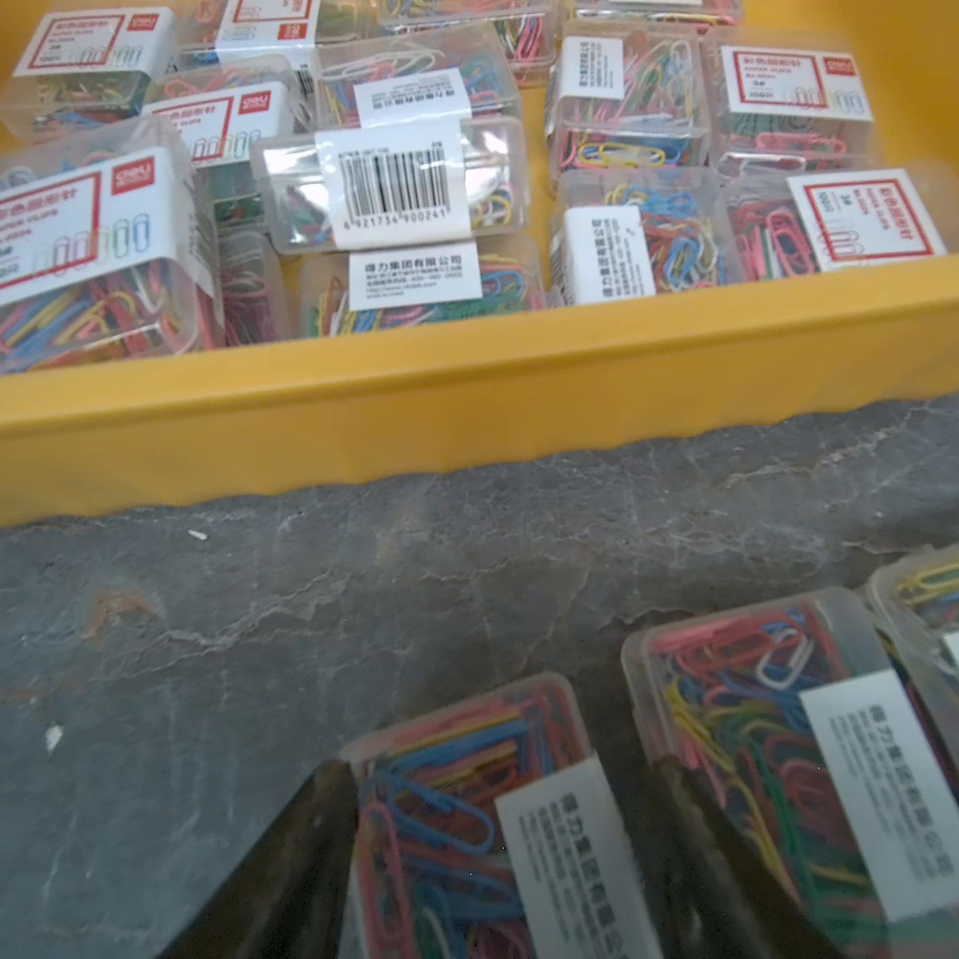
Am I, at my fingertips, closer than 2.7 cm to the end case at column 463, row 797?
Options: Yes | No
Yes
